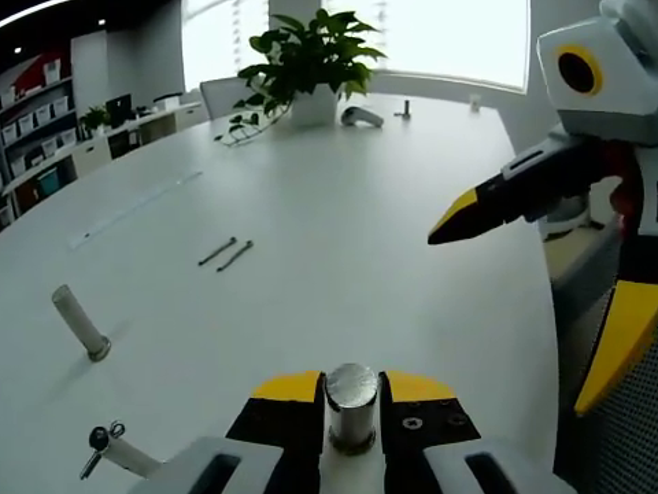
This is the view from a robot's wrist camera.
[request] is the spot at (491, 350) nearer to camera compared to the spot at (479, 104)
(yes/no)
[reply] yes
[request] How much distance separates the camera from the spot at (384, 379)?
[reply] 0.101 m
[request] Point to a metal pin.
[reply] (350, 405)
